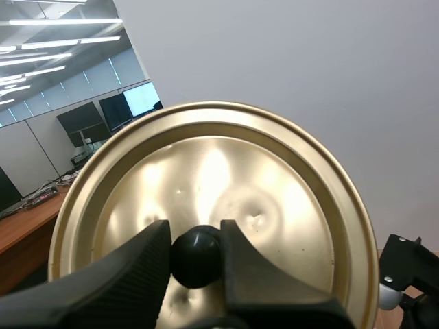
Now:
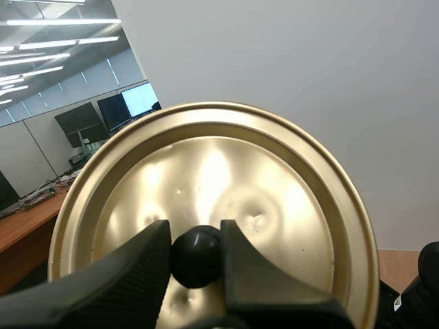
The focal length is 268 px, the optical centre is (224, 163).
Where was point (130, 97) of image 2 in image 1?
[132, 97]
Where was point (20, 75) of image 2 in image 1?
[23, 75]
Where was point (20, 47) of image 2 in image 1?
[22, 47]
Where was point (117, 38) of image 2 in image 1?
[119, 37]
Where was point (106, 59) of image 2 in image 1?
[108, 59]
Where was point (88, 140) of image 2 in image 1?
[90, 140]
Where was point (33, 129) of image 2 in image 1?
[36, 128]
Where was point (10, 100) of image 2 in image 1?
[12, 100]
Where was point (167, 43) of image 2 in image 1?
[169, 43]
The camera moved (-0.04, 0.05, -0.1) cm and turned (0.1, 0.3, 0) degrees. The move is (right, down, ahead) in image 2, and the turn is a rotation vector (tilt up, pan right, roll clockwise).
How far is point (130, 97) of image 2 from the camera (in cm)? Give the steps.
In image 1: (132, 97)
Lens distortion: small
Without the rotation = (132, 97) rotated by (-0.1, -0.3, 0) degrees = (130, 97)
Disparity in x = 130 - 130 = 0 px, too small to triangulate
Depth ~ 374.5 cm
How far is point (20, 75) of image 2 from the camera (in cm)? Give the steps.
In image 1: (23, 75)
Lens distortion: small
Without the rotation = (23, 75) rotated by (-0.1, -0.3, 0) degrees = (21, 75)
Disparity in x = 21 - 20 = 1 px, too small to triangulate
Depth ~ 400.0 cm
